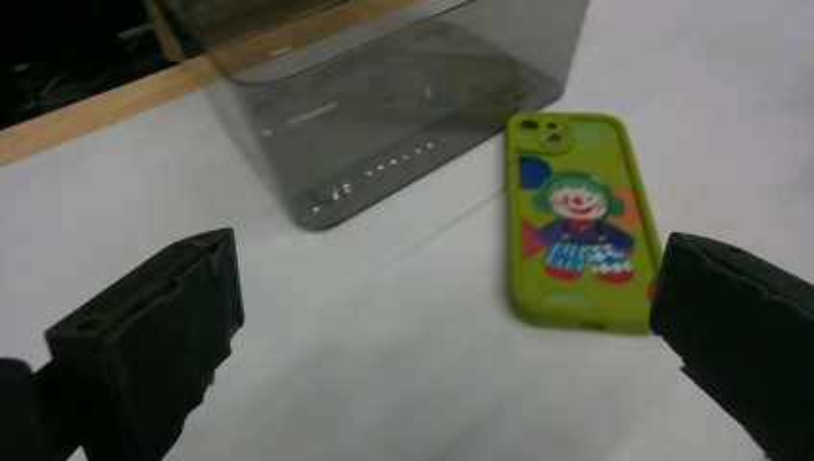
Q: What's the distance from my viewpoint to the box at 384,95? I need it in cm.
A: about 20.4 cm
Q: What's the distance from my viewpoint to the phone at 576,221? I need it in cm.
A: about 22.3 cm
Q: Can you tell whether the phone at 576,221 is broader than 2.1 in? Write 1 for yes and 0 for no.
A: 1
